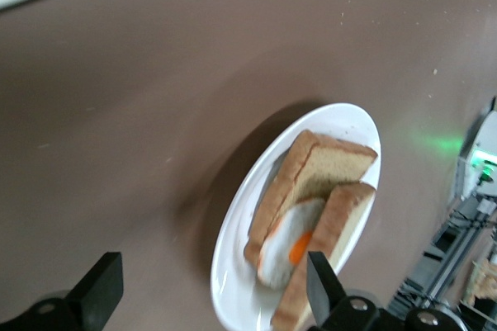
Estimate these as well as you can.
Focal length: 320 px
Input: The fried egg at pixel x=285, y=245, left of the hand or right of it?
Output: right
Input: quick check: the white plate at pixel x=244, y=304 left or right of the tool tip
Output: right
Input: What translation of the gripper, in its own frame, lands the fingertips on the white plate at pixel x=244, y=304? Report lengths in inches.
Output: right 0.7, down 3.5, forward 4.0
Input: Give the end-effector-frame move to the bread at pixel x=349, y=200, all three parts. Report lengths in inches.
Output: right 3.9, up 0.3, forward 3.4
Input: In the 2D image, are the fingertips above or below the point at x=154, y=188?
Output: below
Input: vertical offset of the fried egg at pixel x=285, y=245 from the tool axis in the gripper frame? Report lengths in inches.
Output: down 1.5
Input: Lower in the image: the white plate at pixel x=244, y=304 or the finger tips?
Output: the white plate at pixel x=244, y=304
